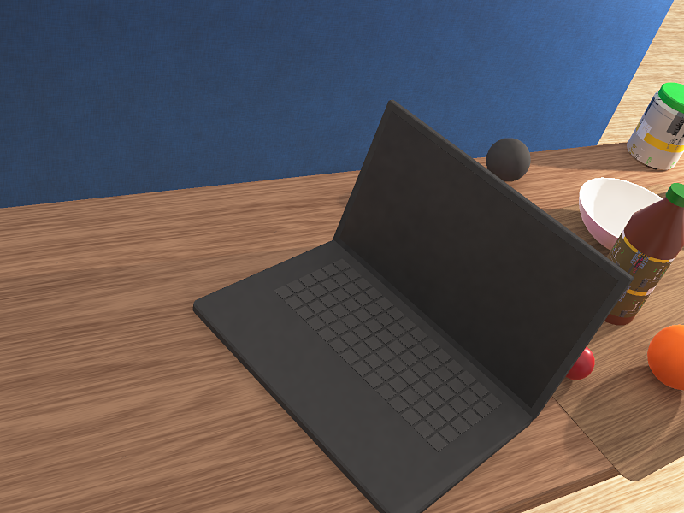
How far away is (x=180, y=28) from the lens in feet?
3.526

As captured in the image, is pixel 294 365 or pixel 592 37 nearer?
pixel 294 365

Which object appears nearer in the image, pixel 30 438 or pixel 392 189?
pixel 30 438

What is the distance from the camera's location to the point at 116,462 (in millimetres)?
728

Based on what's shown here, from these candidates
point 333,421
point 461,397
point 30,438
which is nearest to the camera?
point 30,438

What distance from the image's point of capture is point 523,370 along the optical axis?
865 millimetres

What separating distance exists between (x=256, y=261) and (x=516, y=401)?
0.346 m

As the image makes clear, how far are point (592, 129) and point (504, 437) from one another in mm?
995

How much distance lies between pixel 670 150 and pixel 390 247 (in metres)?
0.653

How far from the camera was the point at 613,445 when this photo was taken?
88.4 centimetres

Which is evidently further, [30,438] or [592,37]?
[592,37]

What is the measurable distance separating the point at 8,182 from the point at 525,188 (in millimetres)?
760

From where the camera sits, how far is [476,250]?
0.870 meters

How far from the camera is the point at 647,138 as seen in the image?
1351 mm

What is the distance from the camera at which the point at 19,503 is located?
2.228 feet

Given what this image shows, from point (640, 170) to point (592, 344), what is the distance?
486 millimetres

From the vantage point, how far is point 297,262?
969 millimetres

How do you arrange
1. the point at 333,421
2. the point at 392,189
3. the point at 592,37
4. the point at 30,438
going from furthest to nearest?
the point at 592,37, the point at 392,189, the point at 333,421, the point at 30,438

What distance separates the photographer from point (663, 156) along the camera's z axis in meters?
1.354

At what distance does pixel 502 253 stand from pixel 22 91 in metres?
0.648

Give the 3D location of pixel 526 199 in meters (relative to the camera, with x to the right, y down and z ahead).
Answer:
(0.189, -0.058, 0.819)

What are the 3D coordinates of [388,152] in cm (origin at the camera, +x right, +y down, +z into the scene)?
(5.4, -12.0, 92.2)

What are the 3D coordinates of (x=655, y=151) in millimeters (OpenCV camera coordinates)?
(530, -177, 1352)
